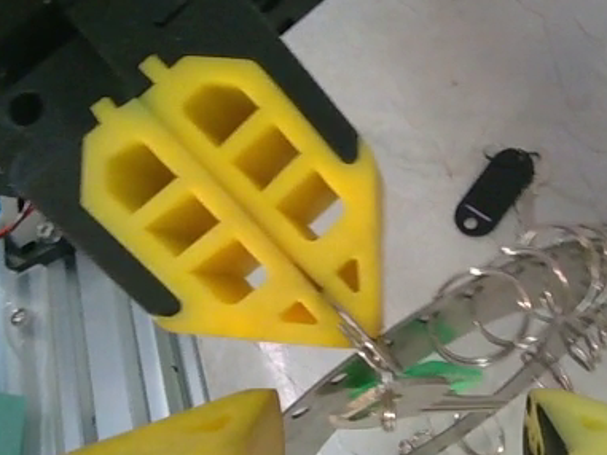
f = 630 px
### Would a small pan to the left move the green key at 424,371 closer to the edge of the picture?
Yes.

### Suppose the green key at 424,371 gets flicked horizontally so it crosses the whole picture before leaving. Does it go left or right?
Left.

